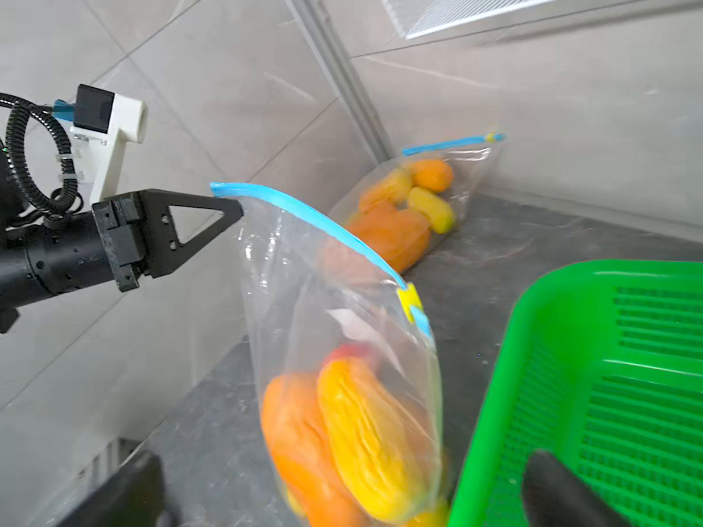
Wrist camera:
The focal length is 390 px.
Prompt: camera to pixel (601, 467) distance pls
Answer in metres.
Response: approximately 0.320 metres

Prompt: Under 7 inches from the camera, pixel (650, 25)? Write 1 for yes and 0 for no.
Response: 0

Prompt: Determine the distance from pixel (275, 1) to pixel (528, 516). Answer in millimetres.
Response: approximately 742 millimetres

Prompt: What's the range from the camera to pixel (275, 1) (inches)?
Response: approximately 25.3 inches

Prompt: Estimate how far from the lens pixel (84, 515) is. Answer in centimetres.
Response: approximately 7.4 centimetres

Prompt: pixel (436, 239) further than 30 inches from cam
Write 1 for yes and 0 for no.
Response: 0

